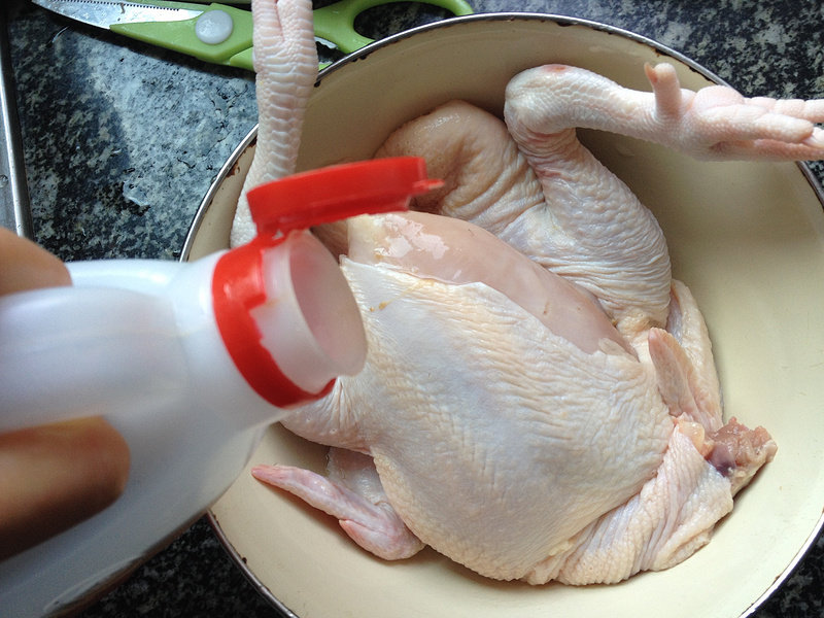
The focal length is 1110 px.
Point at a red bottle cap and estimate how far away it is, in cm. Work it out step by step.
Location: (276, 227)
Endpoints: (229, 352), (365, 161)
Span in the image = sqrt((365 - 229)^2 + (352 - 161)^2) = 234 px
Physical span ≈ 5.0 cm
Depth = focal length * physical span / span in the image = 1110 * 5.0 / 234 = 23.7 cm
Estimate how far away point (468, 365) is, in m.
0.349
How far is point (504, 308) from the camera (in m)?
0.358
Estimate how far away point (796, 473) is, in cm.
35.7
